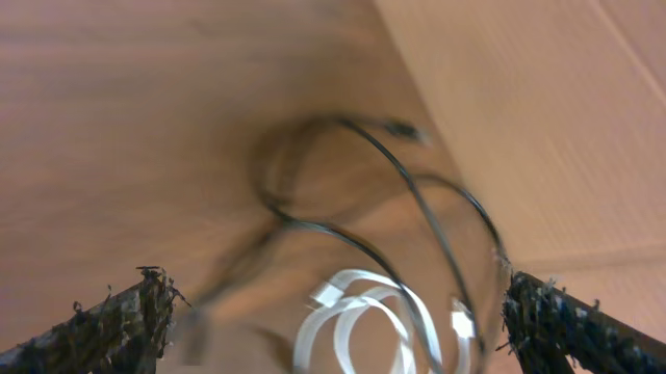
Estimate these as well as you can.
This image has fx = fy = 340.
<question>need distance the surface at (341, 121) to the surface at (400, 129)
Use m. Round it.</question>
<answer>~0.06 m</answer>
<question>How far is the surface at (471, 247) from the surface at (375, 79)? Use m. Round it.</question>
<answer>Roughly 0.19 m.</answer>
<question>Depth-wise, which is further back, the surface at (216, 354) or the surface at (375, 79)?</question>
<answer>Looks like the surface at (375, 79).</answer>
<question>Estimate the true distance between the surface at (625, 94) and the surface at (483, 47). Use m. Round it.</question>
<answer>Approximately 0.11 m.</answer>
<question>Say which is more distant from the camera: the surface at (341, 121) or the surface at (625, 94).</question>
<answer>That would be the surface at (341, 121).</answer>
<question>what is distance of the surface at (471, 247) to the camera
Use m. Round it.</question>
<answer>About 0.32 m.</answer>
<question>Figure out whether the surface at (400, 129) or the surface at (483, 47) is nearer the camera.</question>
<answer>The nearer one is the surface at (483, 47).</answer>
